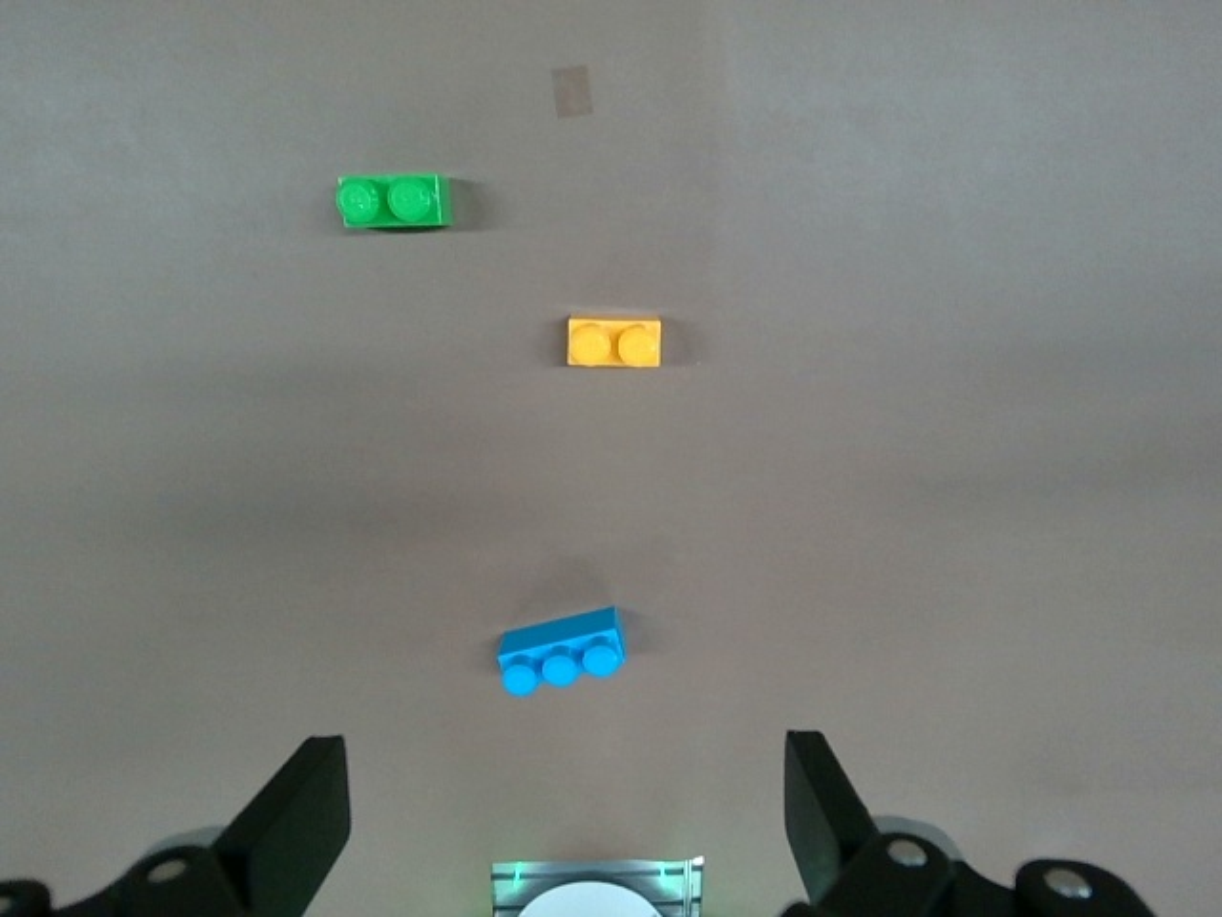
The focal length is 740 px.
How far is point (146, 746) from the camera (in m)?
0.629
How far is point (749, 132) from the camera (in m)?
0.495
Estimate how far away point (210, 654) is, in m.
0.605
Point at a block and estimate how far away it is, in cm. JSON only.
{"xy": [562, 650], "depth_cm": 56.6}
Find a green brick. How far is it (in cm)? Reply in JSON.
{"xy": [375, 201], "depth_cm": 45.1}
